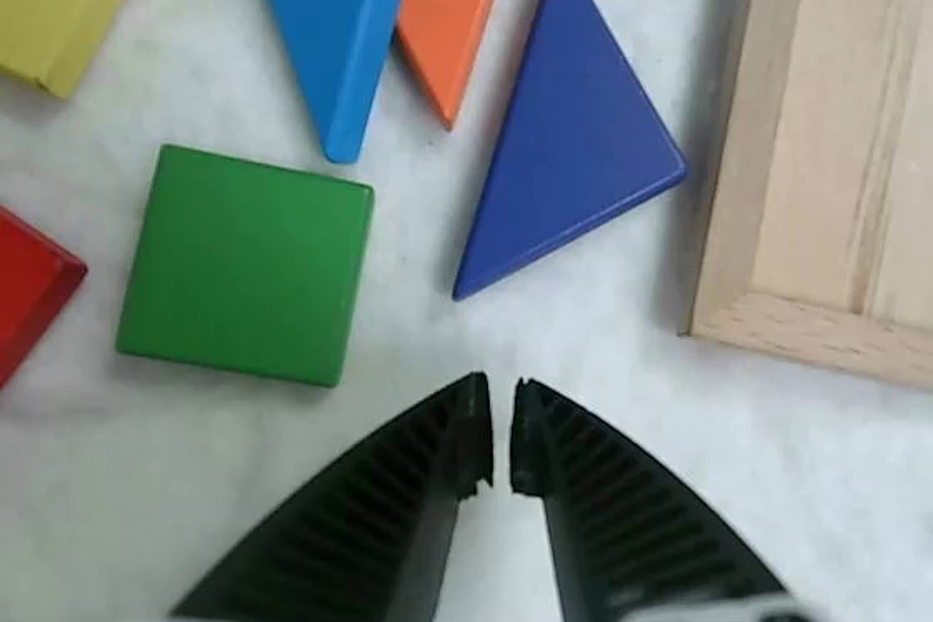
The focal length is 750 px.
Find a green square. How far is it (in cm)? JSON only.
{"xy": [250, 250], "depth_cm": 14.4}
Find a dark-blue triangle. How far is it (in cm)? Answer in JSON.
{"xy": [587, 150], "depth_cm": 15.4}
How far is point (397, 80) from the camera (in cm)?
16.1
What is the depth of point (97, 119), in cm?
15.4
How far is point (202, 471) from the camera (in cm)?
14.8
